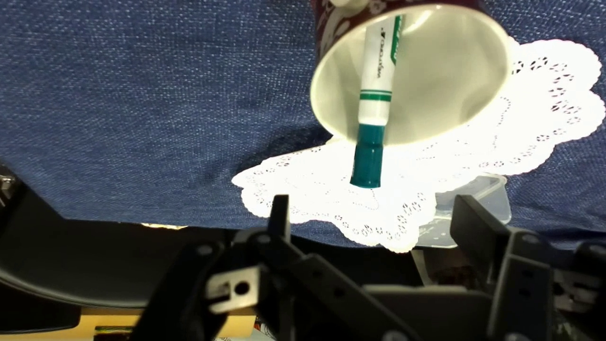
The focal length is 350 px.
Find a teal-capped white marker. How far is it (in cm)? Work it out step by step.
Location: (381, 40)
Endpoints: (359, 99), (390, 103)
Span in the image = sqrt((390 - 359)^2 + (103 - 99)^2) = 31 px
Real span ≈ 1.6 cm
Depth = focal length * real span / span in the image = 350 * 1.6 / 31 = 18.1 cm
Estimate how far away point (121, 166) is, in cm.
39.2
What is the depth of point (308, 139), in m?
0.351
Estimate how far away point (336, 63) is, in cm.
17.2
